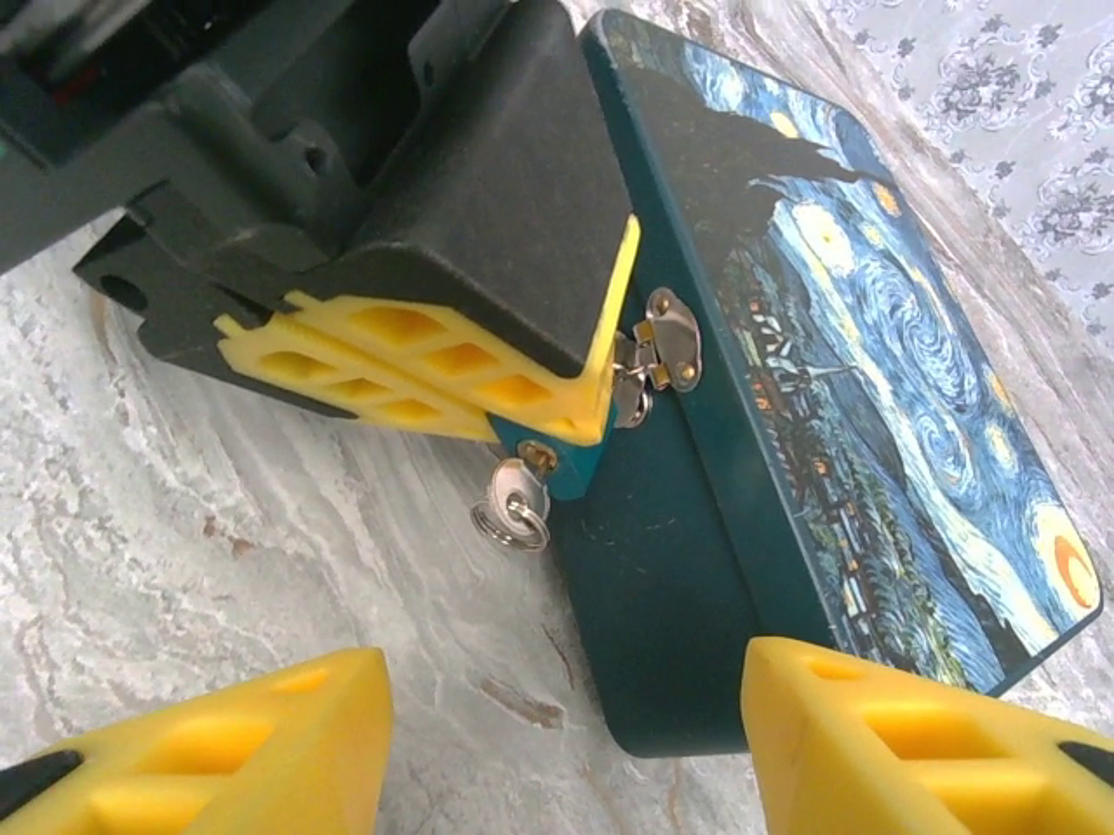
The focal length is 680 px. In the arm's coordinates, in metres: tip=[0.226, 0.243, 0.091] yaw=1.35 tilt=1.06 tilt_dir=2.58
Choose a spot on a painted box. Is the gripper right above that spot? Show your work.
Painted box: pixel (872, 347)
Going straight down, the gripper lands at: (567, 674)
Offset right in the image ≈ 0.085 m
Offset up in the image ≈ 0.082 m
Image right, in the arm's axes = (cos(yaw), sin(yaw)) = (cos(1.35), sin(1.35)) = (0.219, 0.976)
Image up, in the arm's axes = (-sin(yaw), cos(yaw)) = (-0.976, 0.219)
Move = offset right · image right + offset up · image up = 0.085 · (0.219, 0.976) + 0.082 · (-0.976, 0.219) = (-0.061, 0.101) m
New position = tip + move = (0.226, 0.243) + (-0.061, 0.101) = (0.165, 0.344) m
Distance to move = √((-0.061)² + 0.101²) = 0.118 m
Lined up (within 0.02 m)? 0.118 ≥ 0.02, so no
